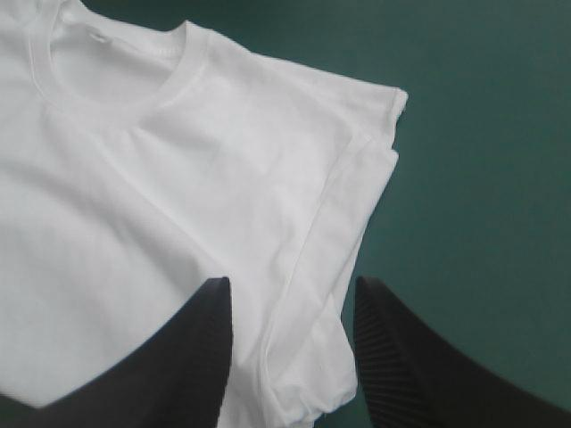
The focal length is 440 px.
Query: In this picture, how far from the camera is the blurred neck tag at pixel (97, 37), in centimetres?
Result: roughly 41.2 centimetres
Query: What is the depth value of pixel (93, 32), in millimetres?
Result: roughly 415 millimetres
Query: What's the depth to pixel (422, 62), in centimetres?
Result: roughly 40.1 centimetres
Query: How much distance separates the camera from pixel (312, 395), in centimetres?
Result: roughly 27.3 centimetres
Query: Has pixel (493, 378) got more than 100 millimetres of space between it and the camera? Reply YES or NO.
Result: NO
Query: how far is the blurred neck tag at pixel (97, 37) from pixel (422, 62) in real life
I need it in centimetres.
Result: roughly 29.9 centimetres
